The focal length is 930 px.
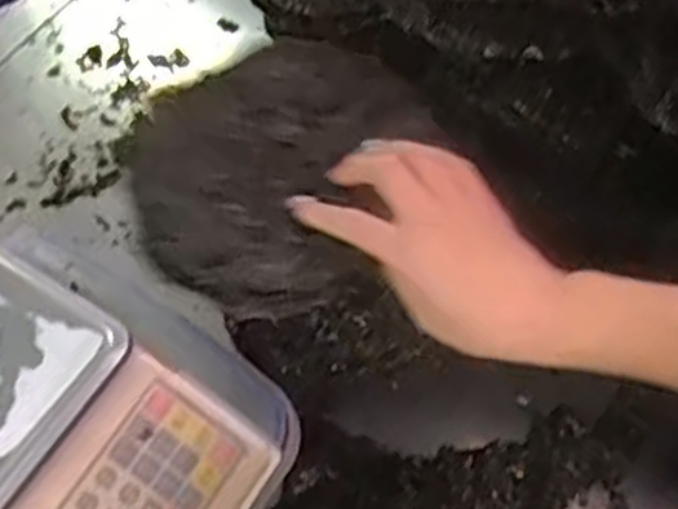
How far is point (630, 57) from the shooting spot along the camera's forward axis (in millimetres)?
537

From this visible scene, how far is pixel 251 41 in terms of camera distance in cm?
101.5

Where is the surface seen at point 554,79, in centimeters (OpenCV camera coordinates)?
(13.6, -11.1, 58.2)

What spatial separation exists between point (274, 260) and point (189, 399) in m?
0.099

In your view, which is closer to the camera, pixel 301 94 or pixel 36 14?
pixel 301 94

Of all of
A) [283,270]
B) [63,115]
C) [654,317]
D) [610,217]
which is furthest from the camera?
[63,115]

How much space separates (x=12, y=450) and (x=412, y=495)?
1.102 feet

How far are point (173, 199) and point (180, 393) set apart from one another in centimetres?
12.1

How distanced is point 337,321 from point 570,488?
257mm

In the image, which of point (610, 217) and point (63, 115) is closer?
point (610, 217)

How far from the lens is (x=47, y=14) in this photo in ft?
3.486

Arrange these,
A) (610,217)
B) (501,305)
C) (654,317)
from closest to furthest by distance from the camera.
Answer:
1. (654,317)
2. (501,305)
3. (610,217)

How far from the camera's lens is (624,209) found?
1.967 ft

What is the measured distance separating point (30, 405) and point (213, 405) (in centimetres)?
10.9

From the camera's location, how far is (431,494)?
73.8cm

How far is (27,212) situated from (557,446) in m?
0.551

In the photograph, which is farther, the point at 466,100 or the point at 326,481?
the point at 326,481

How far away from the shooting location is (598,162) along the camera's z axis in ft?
1.932

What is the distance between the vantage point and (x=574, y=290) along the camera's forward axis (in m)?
0.486

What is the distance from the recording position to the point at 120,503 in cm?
53.7

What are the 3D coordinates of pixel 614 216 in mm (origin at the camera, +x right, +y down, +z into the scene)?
(183, -25, 610)

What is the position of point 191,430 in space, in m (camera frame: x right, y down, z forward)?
(-0.089, 0.106, 0.562)

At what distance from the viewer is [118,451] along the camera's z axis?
54.1 centimetres
